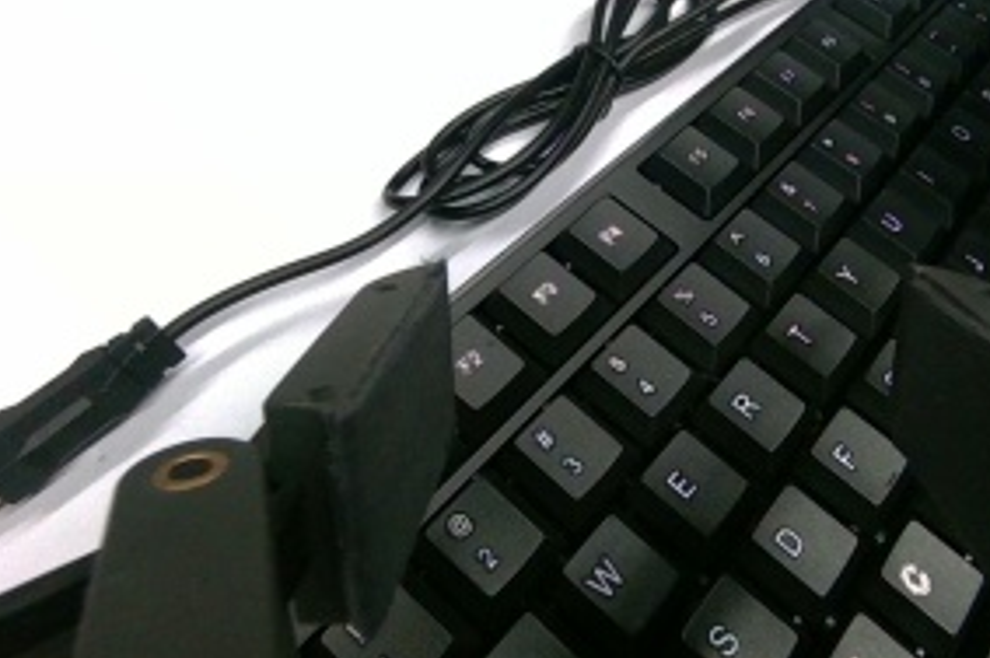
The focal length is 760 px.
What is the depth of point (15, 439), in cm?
12.4
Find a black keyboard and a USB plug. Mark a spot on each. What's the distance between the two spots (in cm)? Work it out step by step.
Black keyboard: at (683, 537), depth ≈ 12.1 cm
USB plug: at (29, 439), depth ≈ 12.5 cm
Difference in the image plane ≈ 10.9 cm
Depth difference = 12.5 - 12.1 = 0.4 cm
Distance = sqrt(difference in the image plane^2 + depth difference^2) = sqrt(10.9^2 + 0.4^2) = 10.9 cm
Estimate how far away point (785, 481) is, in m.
0.130
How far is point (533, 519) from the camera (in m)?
0.119
